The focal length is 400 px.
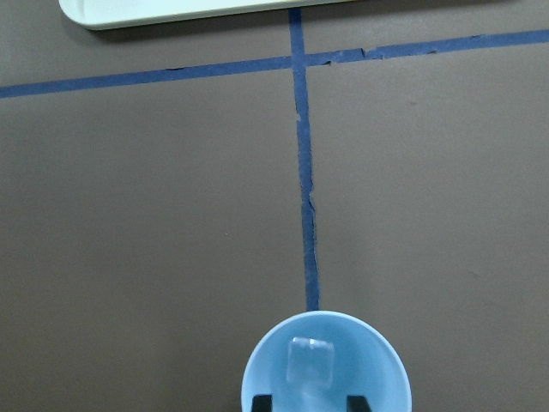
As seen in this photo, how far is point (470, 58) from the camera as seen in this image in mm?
285

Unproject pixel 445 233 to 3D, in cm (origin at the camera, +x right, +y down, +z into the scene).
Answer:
(11.4, 2.0, 26.7)

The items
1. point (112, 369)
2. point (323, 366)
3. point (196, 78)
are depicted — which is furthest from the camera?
point (196, 78)

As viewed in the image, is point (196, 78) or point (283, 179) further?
point (196, 78)

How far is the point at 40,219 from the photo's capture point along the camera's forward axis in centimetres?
29.9

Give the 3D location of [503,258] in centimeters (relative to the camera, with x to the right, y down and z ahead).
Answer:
(15.0, 3.6, 26.0)

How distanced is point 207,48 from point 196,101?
0.144 ft

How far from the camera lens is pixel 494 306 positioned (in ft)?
0.84

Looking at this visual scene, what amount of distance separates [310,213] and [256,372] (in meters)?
0.12

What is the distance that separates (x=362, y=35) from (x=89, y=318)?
0.29 m

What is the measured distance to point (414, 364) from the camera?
25.5 cm

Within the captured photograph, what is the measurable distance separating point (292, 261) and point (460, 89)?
0.17 metres

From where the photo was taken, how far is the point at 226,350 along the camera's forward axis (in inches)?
10.59

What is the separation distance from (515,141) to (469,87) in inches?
1.91

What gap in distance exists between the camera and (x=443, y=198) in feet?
0.89

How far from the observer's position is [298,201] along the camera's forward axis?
0.28 metres

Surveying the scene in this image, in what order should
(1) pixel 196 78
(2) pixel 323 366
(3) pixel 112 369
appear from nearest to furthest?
(2) pixel 323 366, (3) pixel 112 369, (1) pixel 196 78

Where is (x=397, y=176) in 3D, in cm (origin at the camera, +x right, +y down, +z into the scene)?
(8.5, -2.0, 27.6)

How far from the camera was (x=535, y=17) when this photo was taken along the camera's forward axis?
28.5cm

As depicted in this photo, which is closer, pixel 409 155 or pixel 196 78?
pixel 409 155

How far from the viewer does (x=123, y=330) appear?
27.8 cm

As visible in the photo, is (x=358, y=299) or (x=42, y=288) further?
(x=42, y=288)

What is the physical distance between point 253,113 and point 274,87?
2.5cm
